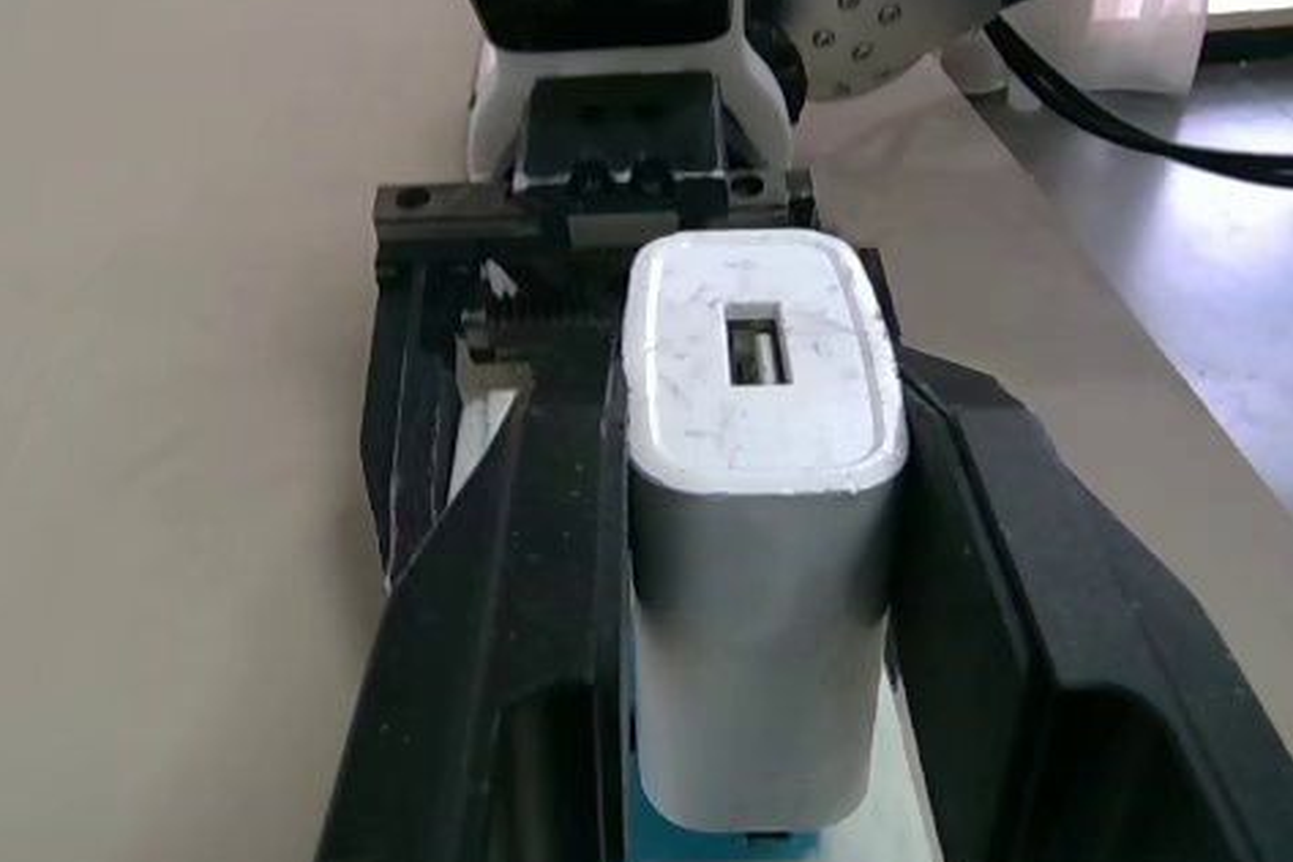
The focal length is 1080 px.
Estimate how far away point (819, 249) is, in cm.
10.8
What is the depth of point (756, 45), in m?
0.26
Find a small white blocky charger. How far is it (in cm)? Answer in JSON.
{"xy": [759, 525], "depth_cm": 8.2}
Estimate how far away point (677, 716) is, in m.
0.10
